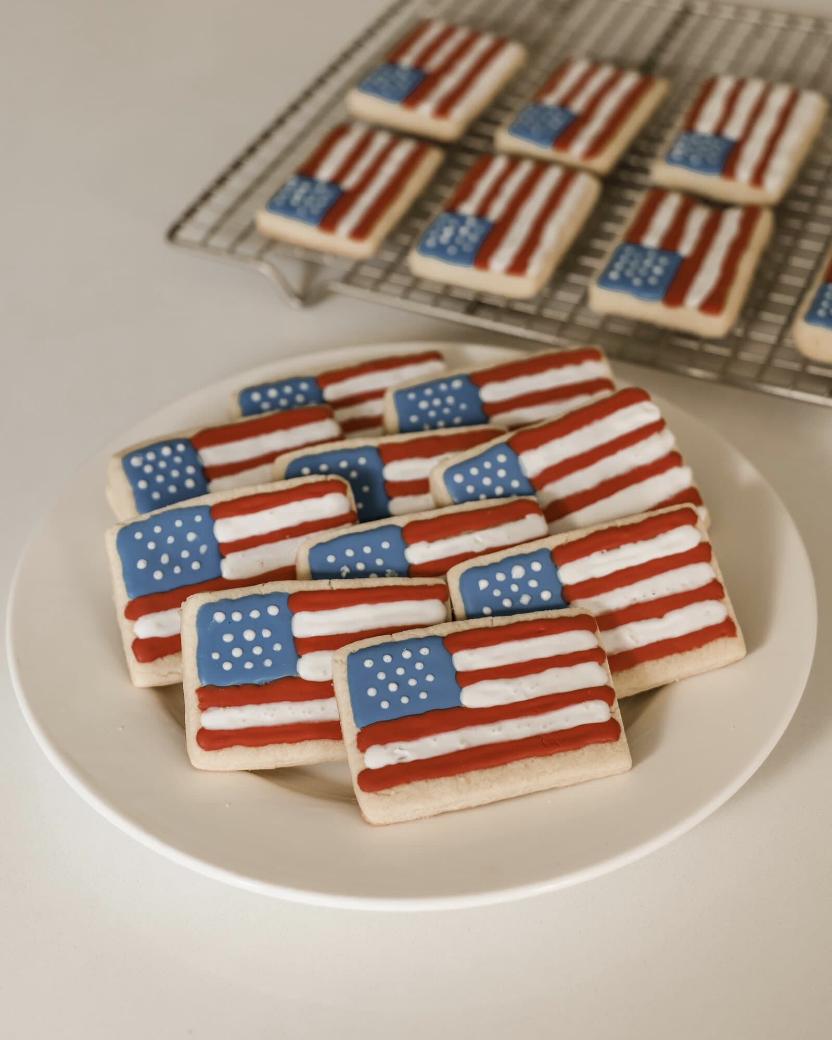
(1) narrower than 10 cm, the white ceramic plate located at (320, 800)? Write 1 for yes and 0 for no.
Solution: 0
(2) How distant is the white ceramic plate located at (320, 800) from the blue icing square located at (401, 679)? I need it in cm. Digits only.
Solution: 4.6
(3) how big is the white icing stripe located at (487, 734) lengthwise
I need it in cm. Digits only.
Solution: 7.7
